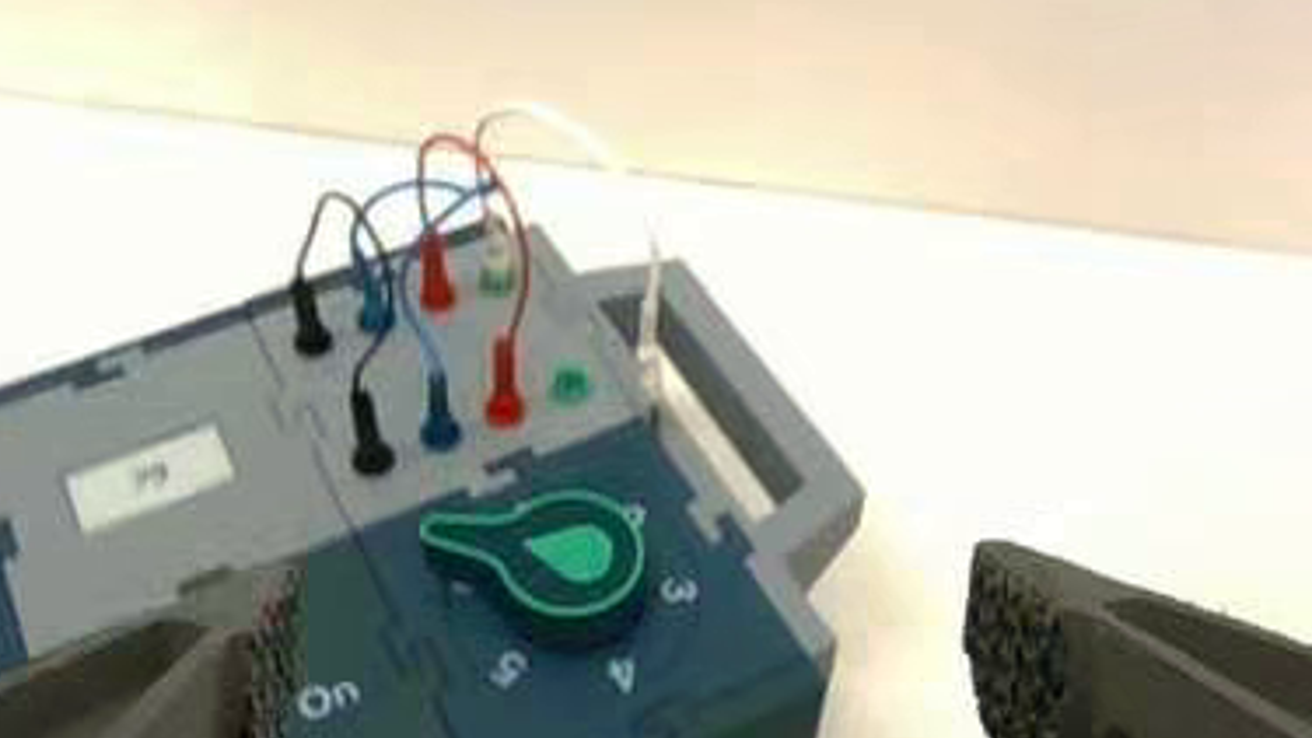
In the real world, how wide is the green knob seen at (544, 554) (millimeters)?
49 millimeters
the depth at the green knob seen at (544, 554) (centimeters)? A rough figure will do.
42 centimeters
